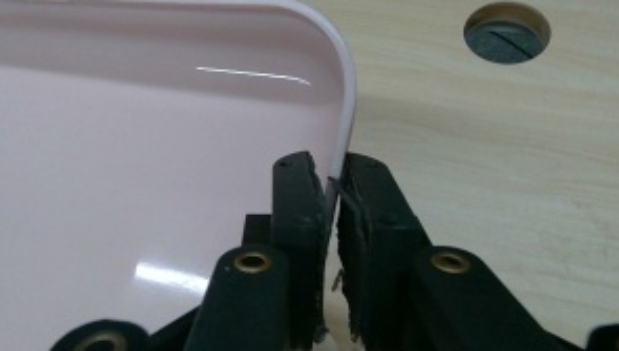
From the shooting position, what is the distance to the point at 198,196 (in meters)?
0.172

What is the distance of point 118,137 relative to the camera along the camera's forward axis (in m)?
0.184

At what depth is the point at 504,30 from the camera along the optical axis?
29.8 centimetres

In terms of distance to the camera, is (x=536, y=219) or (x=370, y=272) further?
(x=536, y=219)

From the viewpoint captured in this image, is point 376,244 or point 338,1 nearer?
point 376,244

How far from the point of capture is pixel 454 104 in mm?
270

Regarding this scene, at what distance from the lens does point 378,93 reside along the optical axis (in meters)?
0.282

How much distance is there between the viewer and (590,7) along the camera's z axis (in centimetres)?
28.1

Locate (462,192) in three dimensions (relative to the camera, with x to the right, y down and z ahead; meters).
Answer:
(0.081, 0.009, 0.248)

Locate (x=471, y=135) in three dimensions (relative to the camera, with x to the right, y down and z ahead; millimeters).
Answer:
(91, -23, 261)

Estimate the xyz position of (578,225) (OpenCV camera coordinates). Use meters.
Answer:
(0.132, 0.025, 0.231)

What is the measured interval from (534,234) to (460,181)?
44mm

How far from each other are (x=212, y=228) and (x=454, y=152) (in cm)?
15.0

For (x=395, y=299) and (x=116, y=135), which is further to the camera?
(x=116, y=135)

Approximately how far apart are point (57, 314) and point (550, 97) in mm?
267

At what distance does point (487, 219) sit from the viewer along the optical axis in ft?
0.787

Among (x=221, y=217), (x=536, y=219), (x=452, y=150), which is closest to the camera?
(x=221, y=217)

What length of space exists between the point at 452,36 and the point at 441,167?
3.60 inches

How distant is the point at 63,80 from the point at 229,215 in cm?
9.9

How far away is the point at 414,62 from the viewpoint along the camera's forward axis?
287 millimetres

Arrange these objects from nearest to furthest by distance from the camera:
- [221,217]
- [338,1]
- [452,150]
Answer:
[221,217]
[452,150]
[338,1]

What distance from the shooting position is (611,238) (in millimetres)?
226

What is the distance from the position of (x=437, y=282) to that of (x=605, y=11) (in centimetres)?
28.8
